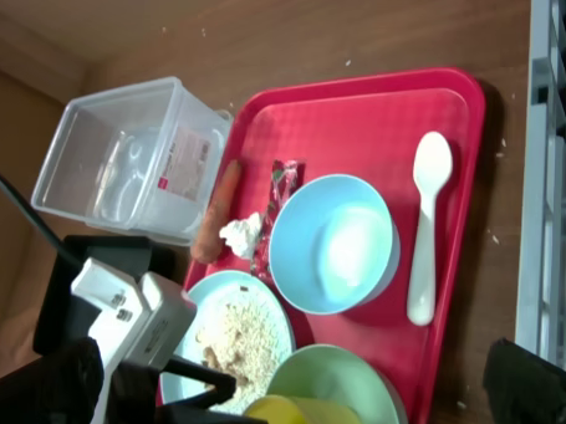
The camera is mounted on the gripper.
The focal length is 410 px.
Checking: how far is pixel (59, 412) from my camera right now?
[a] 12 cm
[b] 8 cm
b
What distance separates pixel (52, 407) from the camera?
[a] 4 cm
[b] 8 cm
b
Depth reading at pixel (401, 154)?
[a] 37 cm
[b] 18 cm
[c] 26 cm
a
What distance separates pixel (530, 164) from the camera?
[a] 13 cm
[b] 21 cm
b
